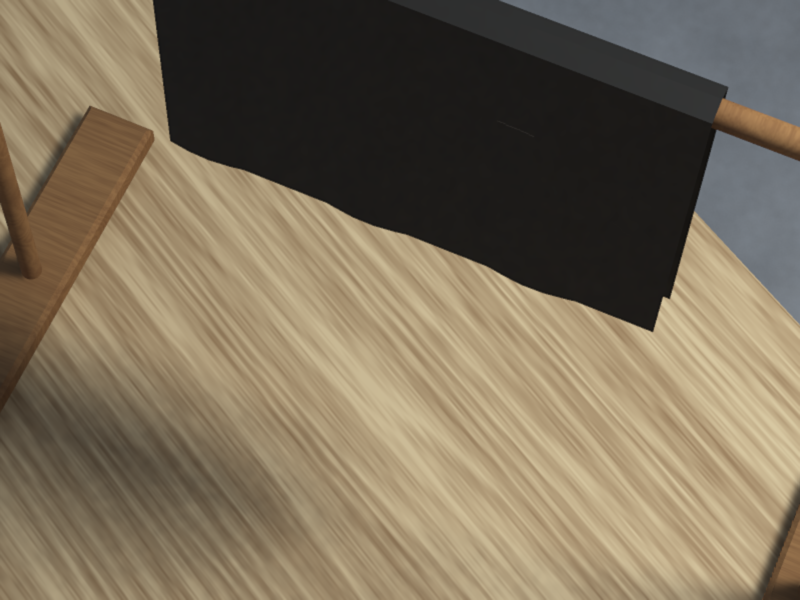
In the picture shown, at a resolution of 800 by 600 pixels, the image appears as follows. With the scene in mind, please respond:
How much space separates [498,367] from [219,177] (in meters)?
0.145

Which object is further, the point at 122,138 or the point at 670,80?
the point at 122,138

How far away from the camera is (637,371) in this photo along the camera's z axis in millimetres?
912

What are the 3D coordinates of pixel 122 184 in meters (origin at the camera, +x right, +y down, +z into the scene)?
(-0.116, -0.048, 0.934)

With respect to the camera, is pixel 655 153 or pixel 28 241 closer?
pixel 655 153

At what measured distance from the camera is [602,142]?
626 millimetres

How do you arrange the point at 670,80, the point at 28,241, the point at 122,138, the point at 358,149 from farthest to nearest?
the point at 122,138 > the point at 28,241 > the point at 358,149 > the point at 670,80

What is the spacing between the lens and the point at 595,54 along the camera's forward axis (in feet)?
1.971

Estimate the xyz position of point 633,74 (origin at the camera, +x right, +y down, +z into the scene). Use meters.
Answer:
(0.062, -0.060, 0.599)

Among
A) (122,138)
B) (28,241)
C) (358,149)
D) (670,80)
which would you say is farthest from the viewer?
(122,138)

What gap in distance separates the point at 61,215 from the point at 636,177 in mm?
357

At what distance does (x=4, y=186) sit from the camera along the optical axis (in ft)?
2.761

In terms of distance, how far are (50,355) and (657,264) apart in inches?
12.88

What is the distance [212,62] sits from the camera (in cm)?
67.8

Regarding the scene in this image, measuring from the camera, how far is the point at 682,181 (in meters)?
0.625

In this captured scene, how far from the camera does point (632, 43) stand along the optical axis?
190.6 cm

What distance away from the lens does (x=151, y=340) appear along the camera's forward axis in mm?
914

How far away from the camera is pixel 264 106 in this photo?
2.260ft

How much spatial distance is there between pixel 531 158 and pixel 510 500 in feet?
0.876

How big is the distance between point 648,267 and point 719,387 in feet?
0.807

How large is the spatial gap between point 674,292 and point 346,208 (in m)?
0.246

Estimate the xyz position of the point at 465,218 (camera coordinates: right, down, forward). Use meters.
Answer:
(0.020, -0.025, 0.695)

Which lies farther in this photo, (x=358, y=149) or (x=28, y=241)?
(x=28, y=241)
